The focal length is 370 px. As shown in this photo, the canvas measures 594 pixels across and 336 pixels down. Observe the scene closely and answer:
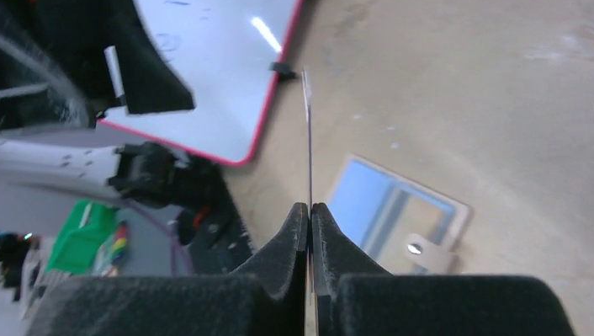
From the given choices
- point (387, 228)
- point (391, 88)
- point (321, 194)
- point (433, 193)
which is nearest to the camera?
point (433, 193)

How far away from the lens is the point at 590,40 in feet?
0.896

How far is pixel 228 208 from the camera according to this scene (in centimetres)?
57.0

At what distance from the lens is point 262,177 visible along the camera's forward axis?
1.769 ft

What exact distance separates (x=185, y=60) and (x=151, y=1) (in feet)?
0.377

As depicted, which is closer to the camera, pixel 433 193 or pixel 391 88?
pixel 433 193

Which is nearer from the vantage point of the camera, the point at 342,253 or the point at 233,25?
the point at 342,253

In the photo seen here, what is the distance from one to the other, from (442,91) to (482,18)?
0.263 feet

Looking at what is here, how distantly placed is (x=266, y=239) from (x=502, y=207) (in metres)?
0.299

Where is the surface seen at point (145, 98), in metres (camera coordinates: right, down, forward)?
(-0.103, -0.047, 0.252)

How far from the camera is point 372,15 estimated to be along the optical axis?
1.528 feet

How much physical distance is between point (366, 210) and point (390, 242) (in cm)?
4.7

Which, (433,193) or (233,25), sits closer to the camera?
(433,193)

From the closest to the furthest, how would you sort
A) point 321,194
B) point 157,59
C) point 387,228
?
point 157,59, point 387,228, point 321,194

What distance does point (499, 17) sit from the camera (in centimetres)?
33.5

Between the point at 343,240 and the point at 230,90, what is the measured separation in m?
0.490

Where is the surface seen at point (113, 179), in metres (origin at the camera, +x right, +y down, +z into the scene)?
(-0.251, 0.016, 0.509)

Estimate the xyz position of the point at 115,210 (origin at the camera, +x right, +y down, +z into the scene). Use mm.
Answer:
(-449, 107, 924)

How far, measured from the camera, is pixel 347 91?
45.9cm

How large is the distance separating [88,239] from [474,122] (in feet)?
2.891

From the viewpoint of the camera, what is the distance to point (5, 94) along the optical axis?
0.206 m

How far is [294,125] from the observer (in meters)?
0.517

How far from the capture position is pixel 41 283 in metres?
1.150
